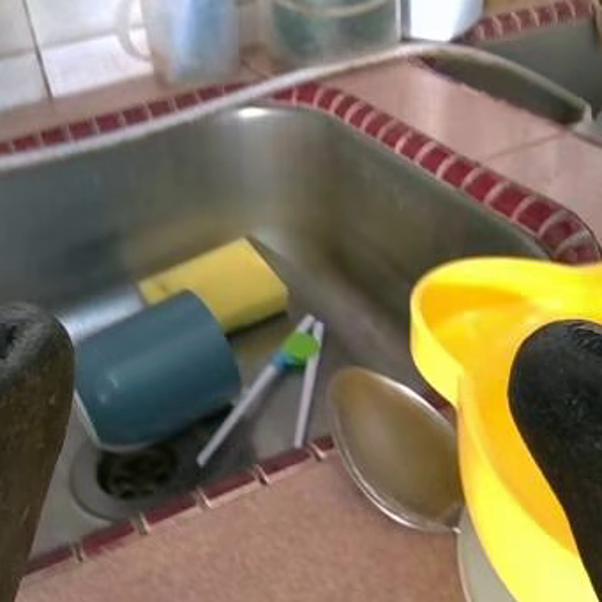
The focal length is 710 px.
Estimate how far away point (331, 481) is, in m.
0.22
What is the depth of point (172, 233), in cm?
53.3
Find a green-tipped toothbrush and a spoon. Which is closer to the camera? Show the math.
Green-tipped toothbrush: at (272, 376), depth: about 48.0 cm
Spoon: at (396, 449), depth: about 21.0 cm
Comparison: 21.0 < 48.0
Closer: spoon
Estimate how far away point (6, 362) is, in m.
0.08
